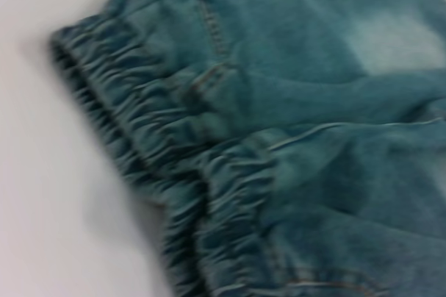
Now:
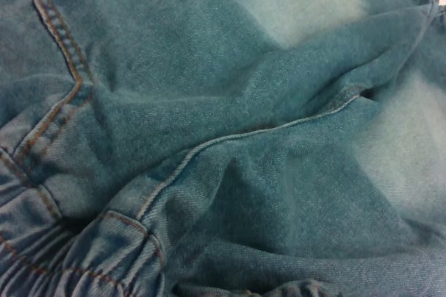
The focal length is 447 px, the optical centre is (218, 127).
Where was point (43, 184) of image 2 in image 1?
[199, 115]
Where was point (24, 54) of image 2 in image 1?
[191, 37]
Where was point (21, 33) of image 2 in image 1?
[189, 23]
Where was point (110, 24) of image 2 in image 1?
[248, 31]
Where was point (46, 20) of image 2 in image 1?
[206, 20]
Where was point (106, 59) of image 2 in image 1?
[243, 52]
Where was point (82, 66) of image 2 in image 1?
[226, 55]
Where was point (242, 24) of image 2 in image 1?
[345, 53]
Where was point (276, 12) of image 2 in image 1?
[373, 52]
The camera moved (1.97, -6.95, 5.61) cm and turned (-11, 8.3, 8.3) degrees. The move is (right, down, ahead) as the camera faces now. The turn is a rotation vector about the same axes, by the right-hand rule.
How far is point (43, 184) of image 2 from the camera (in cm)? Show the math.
Match in image 1: (199, 115)
Lens distortion: small
Corrected for the turn = (199, 115) rotated by (11, -8.3, -8.3) degrees = (124, 35)
Disparity in y = 35 − 184 = -149 px
Pixels from centre = 35 − 127 = -92 px
Depth = (focal length × move down − pixels from centre × move ahead) ÷ disparity = (447 × (-6.95) − (-92) × 5.61) ÷ (-149) = (-3106.65 − (-516.12)) ÷ (-149) = -2590.53 ÷ (-149) = 17.4 cm
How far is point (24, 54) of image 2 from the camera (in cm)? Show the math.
Match in image 1: (191, 37)
Lens distortion: small
Corrected for the turn = (191, 37) rotated by (11, -8.3, -8.3) degrees = (101, -50)
Disparity in y = -50 − 54 = -104 px
Pixels from centre = -50 − 127 = -177 px
Depth = (focal length × move down − pixels from centre × move ahead) ÷ disparity = (447 × (-6.95) − (-177) × 5.61) ÷ (-104) = (-3106.65 − (-992.97)) ÷ (-104) = -2113.68 ÷ (-104) = 20.3 cm
